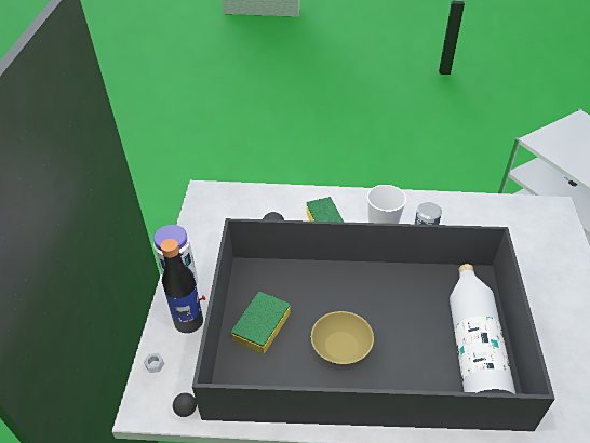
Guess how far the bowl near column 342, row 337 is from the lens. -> Around 1153 mm.
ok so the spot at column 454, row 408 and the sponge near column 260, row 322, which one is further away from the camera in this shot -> The sponge near column 260, row 322.
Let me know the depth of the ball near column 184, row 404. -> Around 1020 mm.
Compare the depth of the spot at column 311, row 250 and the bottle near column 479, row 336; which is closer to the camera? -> The bottle near column 479, row 336.
